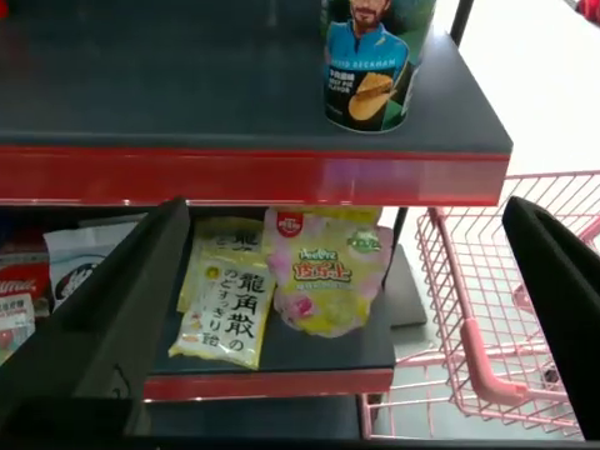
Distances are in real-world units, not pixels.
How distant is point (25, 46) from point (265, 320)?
0.452 m

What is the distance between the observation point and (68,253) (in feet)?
2.172

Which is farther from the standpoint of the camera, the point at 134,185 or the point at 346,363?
the point at 346,363

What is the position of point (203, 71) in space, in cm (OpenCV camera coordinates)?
(-8.1, -12.8, 34.2)

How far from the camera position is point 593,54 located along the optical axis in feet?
8.327

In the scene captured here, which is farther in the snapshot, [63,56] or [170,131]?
[63,56]

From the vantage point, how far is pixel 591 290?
0.277 feet

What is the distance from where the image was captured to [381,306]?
0.681 m

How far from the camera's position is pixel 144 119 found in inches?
11.45

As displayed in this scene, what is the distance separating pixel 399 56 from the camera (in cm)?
25.0

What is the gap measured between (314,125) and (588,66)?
9.651 ft

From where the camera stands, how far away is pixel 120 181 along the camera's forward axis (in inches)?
11.16

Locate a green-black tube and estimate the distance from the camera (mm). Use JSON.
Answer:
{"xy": [375, 61], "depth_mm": 252}

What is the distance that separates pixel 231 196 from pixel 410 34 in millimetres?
156

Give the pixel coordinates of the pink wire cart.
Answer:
[481, 355]

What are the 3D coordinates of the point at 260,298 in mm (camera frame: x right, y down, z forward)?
(-62, 117, 655)

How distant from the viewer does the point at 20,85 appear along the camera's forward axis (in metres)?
0.318

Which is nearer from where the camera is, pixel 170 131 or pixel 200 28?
pixel 170 131

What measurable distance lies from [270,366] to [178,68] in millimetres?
437
